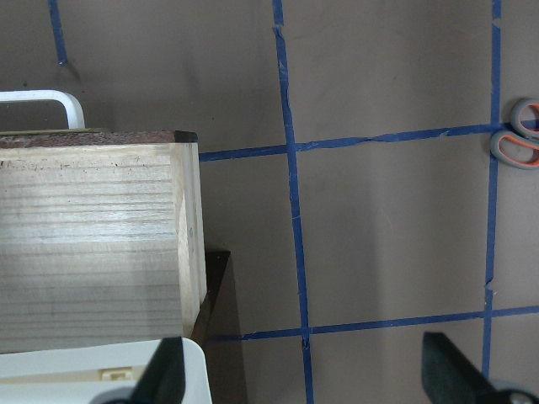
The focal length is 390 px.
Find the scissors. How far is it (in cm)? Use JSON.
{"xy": [526, 138], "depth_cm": 45.4}
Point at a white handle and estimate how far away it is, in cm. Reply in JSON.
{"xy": [73, 109], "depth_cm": 30.3}
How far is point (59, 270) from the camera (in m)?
0.362
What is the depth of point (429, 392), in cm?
13.9
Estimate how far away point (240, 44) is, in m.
0.434
